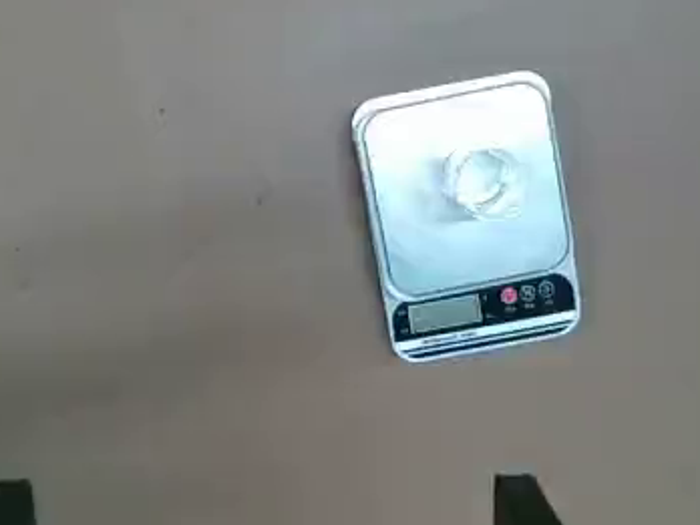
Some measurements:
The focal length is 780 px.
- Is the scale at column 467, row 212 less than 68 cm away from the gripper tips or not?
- yes
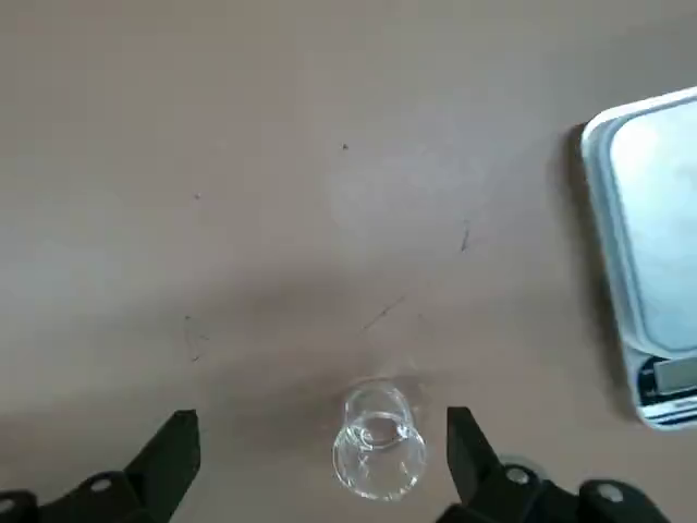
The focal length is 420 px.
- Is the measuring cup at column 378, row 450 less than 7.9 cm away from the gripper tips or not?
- no
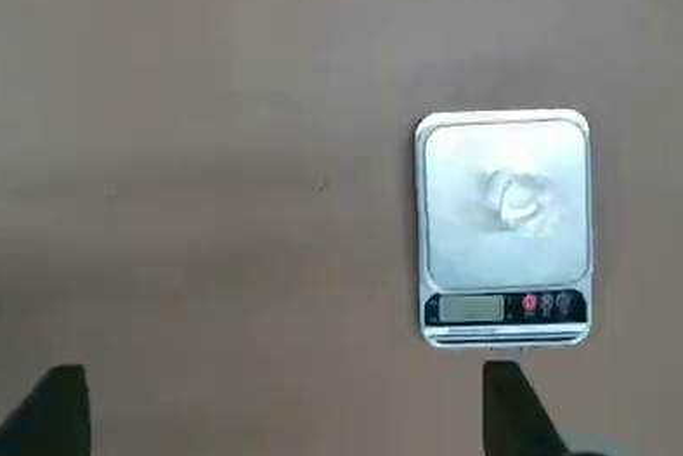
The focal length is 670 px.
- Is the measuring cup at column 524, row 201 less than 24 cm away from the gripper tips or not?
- no
